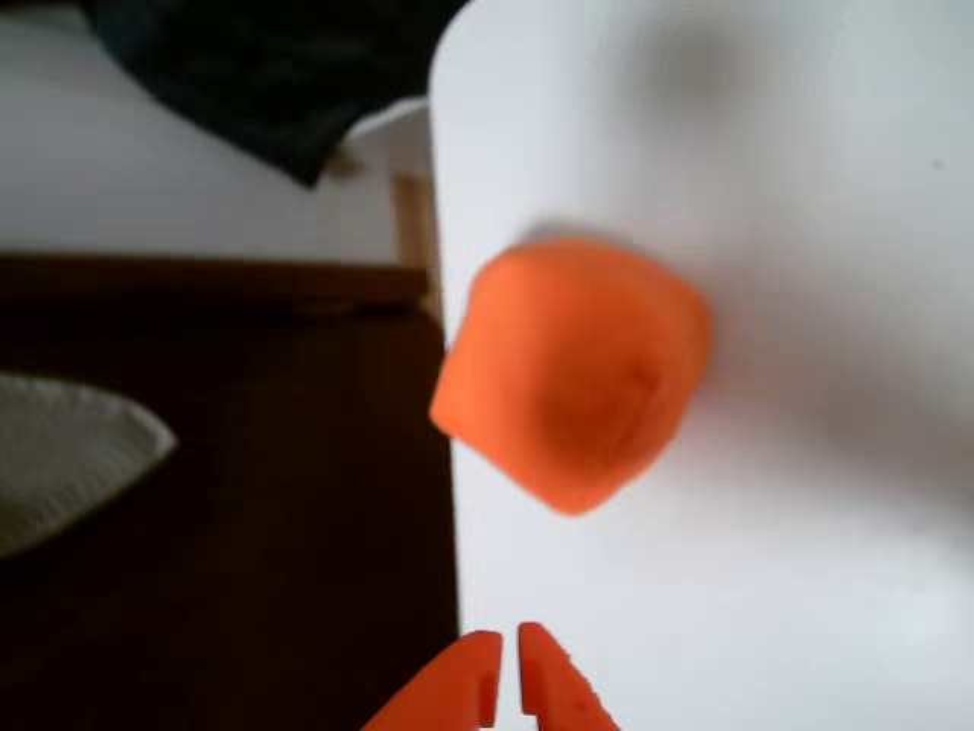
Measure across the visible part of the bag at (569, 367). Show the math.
Real span ≈ 8.6 cm
Edges: (515, 482), (626, 250)
Span in the image = √((626 - 515)² + (482 - 250)²) = 257 px
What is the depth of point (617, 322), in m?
0.155
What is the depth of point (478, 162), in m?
0.213
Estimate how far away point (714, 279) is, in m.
0.176
